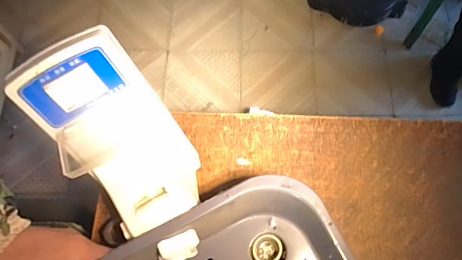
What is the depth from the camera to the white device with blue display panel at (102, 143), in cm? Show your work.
Edge pixels: (48, 47), (173, 219)
Real span across the view: about 24.4 cm
Span in pixels = sqrt((173 - 48)^2 + (219 - 47)^2) = 213 px
Focal length: about 380 px
Depth = focal length * real span / span in pixels = 380 * 24.4 / 213 = 43.5 cm
